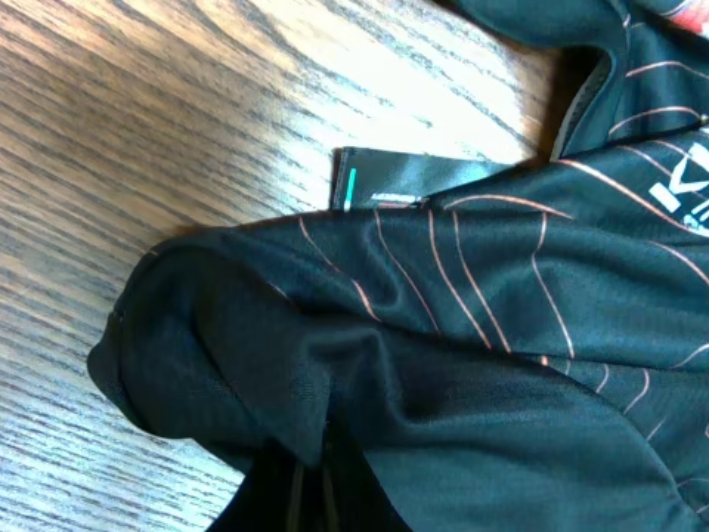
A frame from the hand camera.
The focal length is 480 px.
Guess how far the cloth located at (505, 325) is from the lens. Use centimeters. 11.8 cm
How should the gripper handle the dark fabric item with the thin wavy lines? Pinch a fold and lift gently.
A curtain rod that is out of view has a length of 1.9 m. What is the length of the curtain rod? The curtain rod is 1.9 m long.
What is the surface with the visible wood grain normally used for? It normally serves as a flat surface on which items are placed.
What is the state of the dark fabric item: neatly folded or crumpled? Crumpled.
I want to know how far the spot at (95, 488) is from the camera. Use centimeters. 10.5 cm
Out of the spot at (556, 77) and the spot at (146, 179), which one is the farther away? the spot at (556, 77)
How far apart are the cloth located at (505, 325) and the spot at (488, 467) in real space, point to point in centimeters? 3.5 cm
